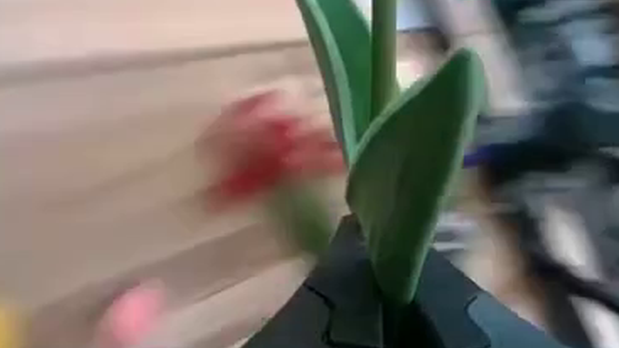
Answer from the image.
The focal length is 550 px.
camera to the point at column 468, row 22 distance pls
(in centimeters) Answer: Approximately 88.2 centimeters
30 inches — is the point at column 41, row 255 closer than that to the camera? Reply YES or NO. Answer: YES
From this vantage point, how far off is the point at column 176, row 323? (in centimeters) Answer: Approximately 44.4 centimeters
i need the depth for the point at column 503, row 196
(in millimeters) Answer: Approximately 768 millimeters
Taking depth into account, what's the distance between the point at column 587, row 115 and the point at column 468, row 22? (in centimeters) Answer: Approximately 28.9 centimeters
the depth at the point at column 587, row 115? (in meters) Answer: Approximately 0.671 meters
